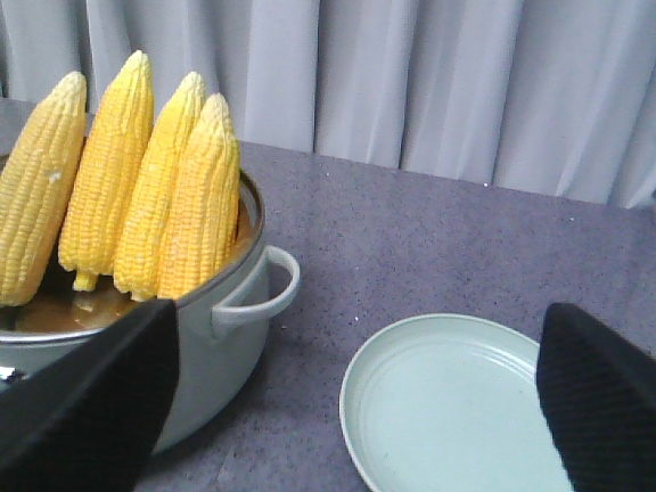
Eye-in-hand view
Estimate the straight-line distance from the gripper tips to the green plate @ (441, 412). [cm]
About 34.9 cm from the green plate @ (441, 412).

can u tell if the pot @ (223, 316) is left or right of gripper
Left, that's it.

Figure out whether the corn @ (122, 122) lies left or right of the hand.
I'm going with left.

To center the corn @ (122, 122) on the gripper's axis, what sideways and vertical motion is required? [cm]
It's 18.4 cm to the left and 3.1 cm down in the gripper's frame.

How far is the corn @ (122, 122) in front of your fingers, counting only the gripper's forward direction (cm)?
Approximately 33.7 cm.

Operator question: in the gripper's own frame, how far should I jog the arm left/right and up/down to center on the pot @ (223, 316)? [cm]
The in-plane displacement from the gripper axis to the pot @ (223, 316) amounts to 8.3 cm to the left and 11.8 cm down.

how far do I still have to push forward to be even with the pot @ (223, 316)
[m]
I'd say 0.196 m.

